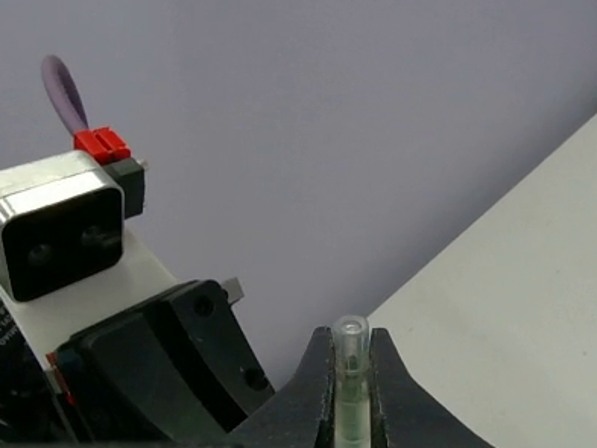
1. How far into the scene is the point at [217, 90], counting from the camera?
692 millimetres
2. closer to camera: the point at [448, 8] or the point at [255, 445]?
the point at [255, 445]
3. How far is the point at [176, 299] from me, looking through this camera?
214 millimetres
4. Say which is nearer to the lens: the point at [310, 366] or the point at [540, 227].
the point at [310, 366]
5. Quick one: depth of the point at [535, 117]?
830 millimetres
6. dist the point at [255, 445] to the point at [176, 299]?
139 millimetres
